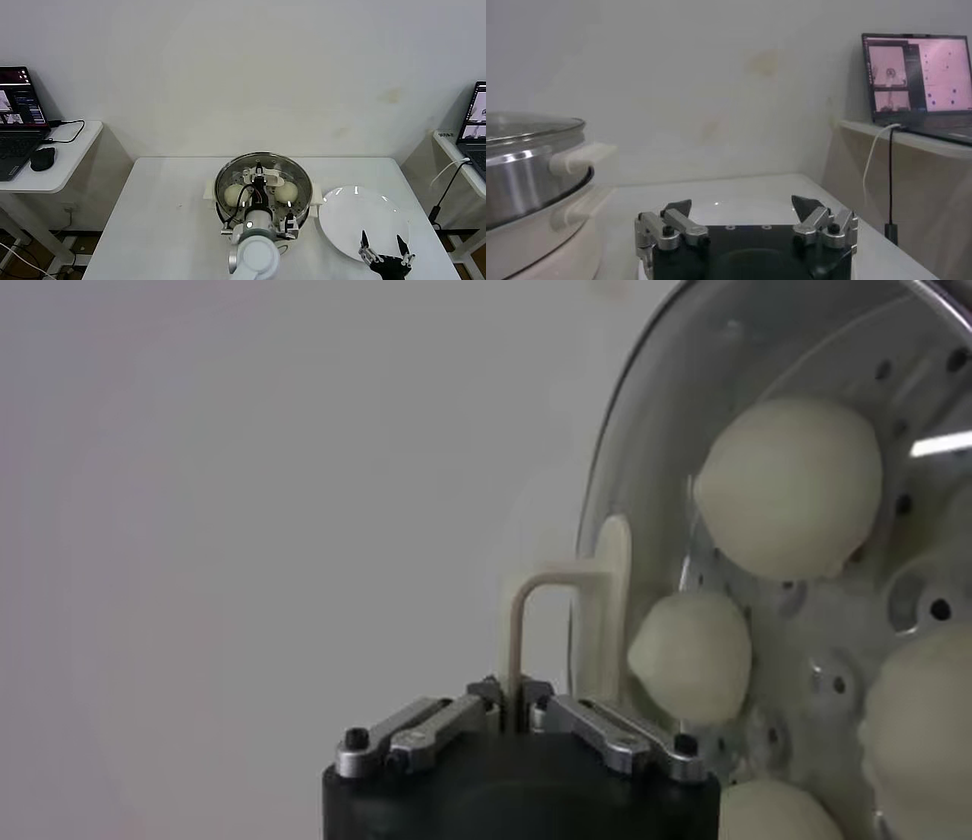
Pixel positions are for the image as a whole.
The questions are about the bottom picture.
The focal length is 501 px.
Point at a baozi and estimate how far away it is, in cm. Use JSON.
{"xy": [792, 488], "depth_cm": 19.2}
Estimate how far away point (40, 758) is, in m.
0.47
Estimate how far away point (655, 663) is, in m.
0.27
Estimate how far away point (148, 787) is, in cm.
48.5
